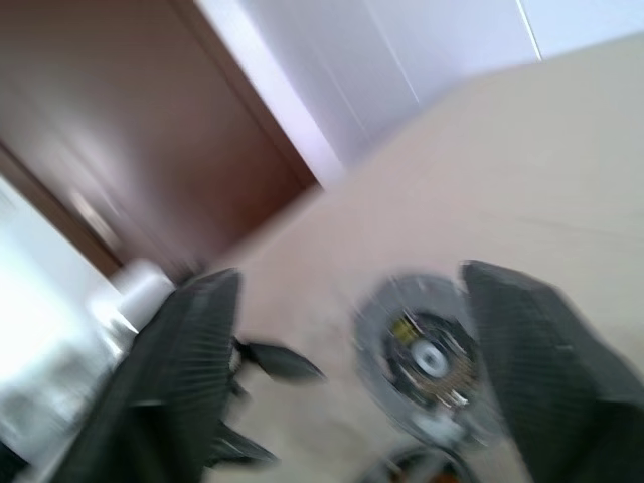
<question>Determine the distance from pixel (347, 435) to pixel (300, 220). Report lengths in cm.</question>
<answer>56.1 centimeters</answer>
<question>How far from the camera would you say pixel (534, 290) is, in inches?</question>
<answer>3.0 inches</answer>
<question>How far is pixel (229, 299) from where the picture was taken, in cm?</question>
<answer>9.5 centimeters</answer>
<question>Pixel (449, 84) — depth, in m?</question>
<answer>0.790 meters</answer>
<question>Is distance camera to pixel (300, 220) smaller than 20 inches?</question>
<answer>No</answer>
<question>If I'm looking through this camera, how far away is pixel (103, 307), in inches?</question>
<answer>8.8 inches</answer>
